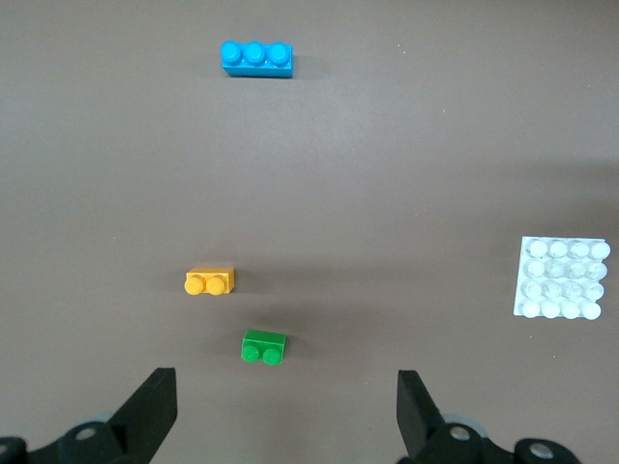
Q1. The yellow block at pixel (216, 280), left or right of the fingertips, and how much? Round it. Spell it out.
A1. left thirteen centimetres

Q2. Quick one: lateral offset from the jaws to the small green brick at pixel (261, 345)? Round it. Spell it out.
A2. left seven centimetres

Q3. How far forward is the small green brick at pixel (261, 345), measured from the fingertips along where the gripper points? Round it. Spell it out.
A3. thirty-eight centimetres

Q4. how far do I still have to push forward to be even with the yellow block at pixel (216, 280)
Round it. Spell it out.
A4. thirty-six centimetres

